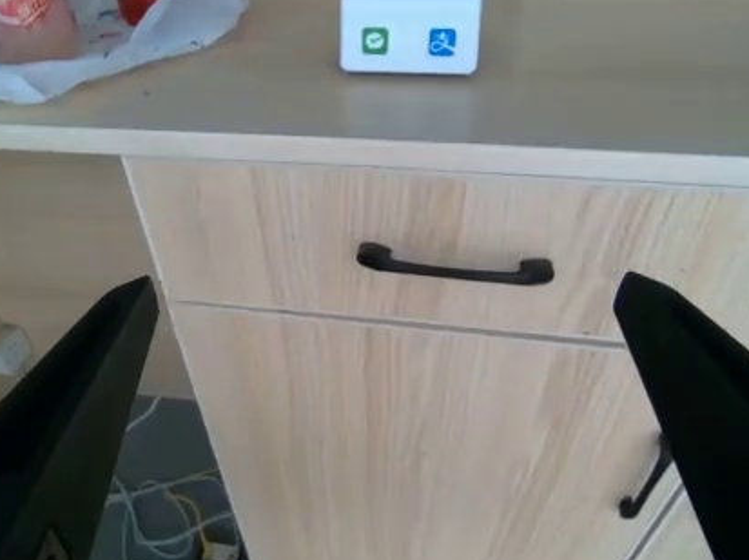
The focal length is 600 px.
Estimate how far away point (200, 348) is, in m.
0.527
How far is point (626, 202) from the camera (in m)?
0.365
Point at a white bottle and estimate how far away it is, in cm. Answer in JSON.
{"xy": [408, 28], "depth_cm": 39.8}
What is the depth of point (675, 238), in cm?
38.0
